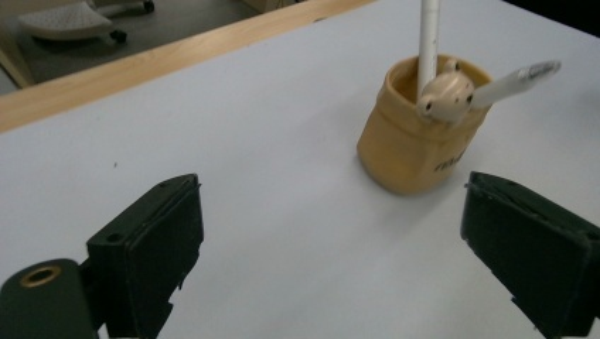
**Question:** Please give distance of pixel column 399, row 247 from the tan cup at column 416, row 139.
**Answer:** I'd say 3 inches.

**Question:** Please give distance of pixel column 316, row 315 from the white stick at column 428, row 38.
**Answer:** I'd say 8 inches.

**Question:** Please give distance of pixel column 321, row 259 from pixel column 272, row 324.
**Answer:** I'd say 2 inches.

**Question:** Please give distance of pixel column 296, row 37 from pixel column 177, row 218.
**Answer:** I'd say 14 inches.

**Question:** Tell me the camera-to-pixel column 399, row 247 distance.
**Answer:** I'd say 8 inches.

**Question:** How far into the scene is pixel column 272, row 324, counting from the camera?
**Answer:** It's about 7 inches away.

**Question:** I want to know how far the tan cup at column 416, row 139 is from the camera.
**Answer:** 8 inches from the camera.

